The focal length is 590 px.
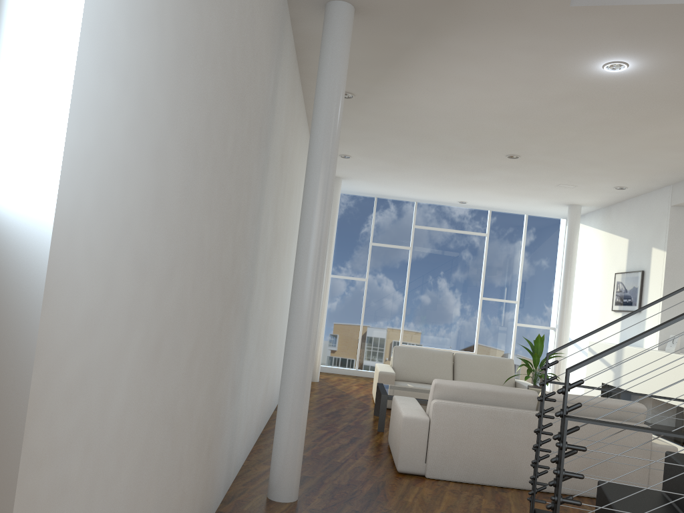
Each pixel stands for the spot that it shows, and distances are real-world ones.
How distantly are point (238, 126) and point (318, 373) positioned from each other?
199 inches

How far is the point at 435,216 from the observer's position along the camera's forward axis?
8.01m

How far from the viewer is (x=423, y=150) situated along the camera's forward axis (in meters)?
5.38

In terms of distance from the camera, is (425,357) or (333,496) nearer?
(333,496)

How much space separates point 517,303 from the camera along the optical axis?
26.0ft

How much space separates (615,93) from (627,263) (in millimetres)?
3129

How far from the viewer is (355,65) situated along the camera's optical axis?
11.9 ft

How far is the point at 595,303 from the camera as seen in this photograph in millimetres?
6908

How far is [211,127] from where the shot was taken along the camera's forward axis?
1700 mm

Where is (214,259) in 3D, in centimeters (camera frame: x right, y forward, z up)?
(-42, 195, 4)

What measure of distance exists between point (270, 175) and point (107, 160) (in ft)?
6.81

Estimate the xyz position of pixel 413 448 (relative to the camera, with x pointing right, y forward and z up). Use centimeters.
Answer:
(41, 343, -102)

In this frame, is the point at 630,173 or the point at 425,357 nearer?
the point at 630,173

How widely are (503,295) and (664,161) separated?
11.1ft

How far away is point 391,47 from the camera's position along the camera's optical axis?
131 inches

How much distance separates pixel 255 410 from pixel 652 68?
117 inches

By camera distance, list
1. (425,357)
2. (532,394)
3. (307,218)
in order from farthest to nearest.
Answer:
(425,357)
(532,394)
(307,218)

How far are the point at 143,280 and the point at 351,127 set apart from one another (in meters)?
3.90

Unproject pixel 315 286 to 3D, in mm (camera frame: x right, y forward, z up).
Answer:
(-125, 2814, -71)

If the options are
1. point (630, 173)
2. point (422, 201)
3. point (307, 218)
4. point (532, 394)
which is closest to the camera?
point (307, 218)

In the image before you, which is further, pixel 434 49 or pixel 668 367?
pixel 668 367

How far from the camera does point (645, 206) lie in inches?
237

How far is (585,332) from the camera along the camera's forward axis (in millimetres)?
7089
